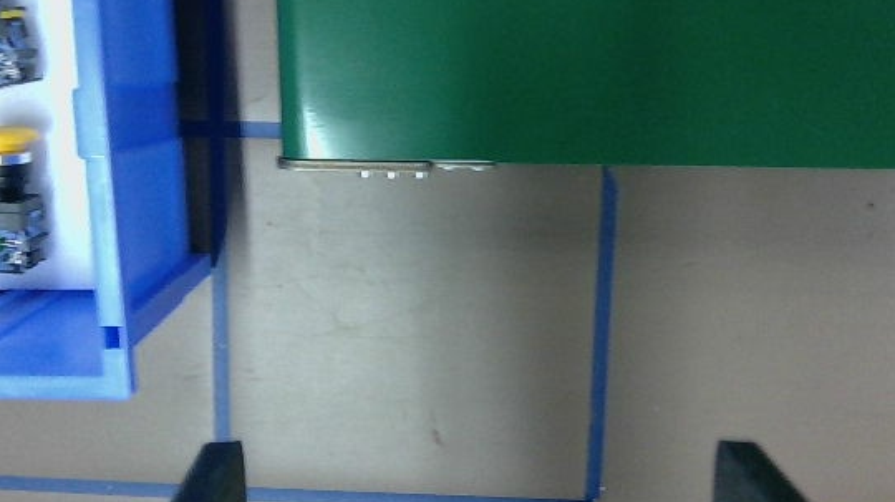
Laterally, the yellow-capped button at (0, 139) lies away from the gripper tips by 24cm left.
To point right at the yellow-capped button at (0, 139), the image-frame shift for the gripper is up.
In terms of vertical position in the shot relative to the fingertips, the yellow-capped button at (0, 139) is further up.
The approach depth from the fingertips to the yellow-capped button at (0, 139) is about 26cm.
